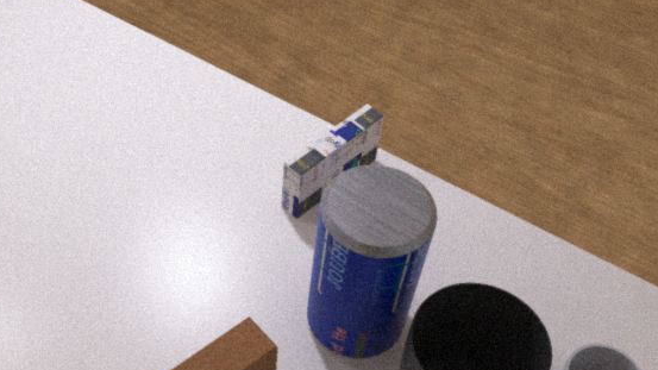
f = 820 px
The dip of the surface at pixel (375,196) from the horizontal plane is 0 degrees.
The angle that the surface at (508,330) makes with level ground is 88 degrees.
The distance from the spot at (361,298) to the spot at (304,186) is 129 millimeters.
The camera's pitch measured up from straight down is 41 degrees.
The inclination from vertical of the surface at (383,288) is 0 degrees.
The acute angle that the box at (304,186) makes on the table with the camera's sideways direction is 46 degrees.
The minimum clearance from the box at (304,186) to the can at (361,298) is 58 millimeters.
